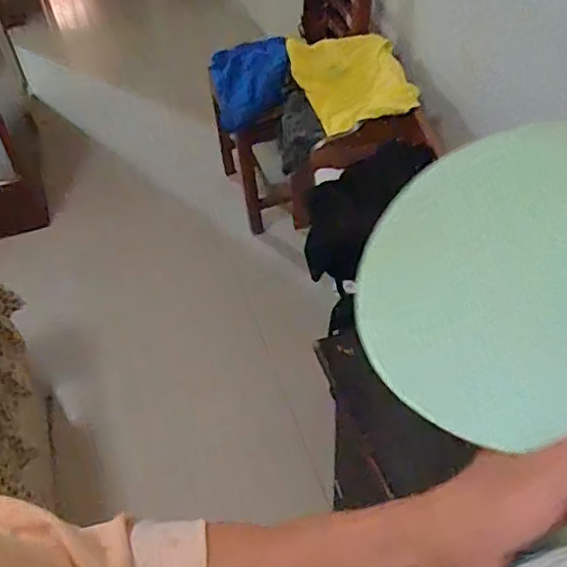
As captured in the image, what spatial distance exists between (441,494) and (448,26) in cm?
155.7

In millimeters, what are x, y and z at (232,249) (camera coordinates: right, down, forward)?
(-172, -116, 2036)

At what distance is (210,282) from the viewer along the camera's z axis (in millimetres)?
2096

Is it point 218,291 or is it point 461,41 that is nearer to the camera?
point 461,41

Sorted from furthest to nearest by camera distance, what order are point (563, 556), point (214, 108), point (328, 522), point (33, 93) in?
point (33, 93), point (214, 108), point (328, 522), point (563, 556)

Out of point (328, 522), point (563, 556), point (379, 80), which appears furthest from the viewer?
point (379, 80)

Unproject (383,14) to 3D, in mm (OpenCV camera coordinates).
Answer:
(275, -739, 1657)

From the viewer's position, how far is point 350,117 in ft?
4.507

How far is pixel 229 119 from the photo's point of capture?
1877 millimetres

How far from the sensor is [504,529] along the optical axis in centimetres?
29.3

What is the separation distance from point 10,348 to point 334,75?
1.004 m

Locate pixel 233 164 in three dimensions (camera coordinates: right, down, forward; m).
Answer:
(-0.170, -0.404, 2.050)

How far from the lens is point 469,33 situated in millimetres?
1626

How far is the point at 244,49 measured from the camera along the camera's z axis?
5.582 ft

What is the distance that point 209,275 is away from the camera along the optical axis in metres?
2.106

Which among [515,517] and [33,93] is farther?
[33,93]

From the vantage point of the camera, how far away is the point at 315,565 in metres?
0.311

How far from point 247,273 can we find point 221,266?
3.83 inches

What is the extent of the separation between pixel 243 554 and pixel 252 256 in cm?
170.5

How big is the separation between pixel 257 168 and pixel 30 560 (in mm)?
1755

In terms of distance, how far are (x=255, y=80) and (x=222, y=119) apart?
0.188 meters

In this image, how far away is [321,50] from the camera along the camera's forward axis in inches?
64.04

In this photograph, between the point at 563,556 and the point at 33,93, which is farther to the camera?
the point at 33,93
